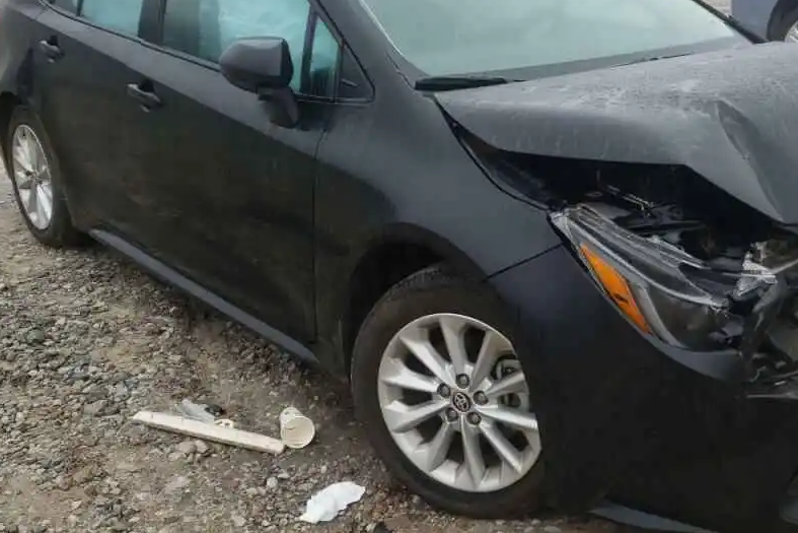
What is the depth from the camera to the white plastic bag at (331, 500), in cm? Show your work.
Opposite edges: (302, 521), (356, 483)
Actual size across the line of sight ≈ 18.5 cm
Apparent size = sqrt((356 - 302)^2 + (521 - 483)^2) = 66 px
Focal length ≈ 1060 px
Depth = focal length * actual size / apparent size = 1060 * 18.5 / 66 = 297.1 cm
